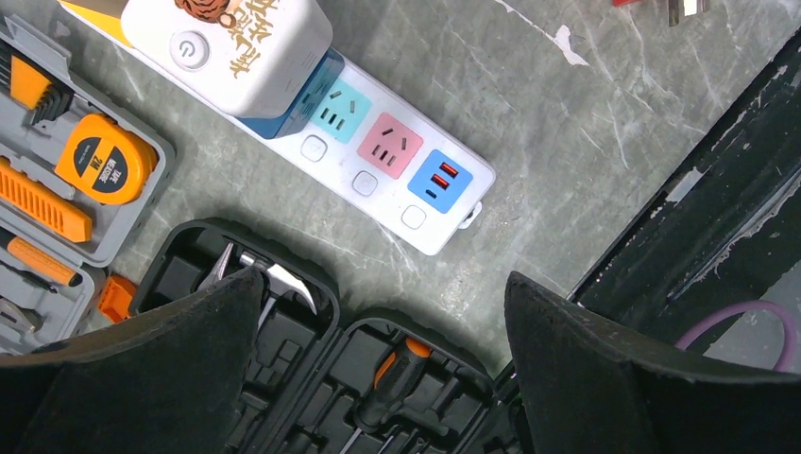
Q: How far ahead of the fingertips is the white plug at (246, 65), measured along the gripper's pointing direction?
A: 2.5 inches along the approach axis.
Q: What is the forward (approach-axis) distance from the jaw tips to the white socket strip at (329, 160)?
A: 5.2 inches more.
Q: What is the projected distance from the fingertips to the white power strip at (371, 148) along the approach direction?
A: 5.4 inches forward.
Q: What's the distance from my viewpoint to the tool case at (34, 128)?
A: Somewhere near 11.8 inches.
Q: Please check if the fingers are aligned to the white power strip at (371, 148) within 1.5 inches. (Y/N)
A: N
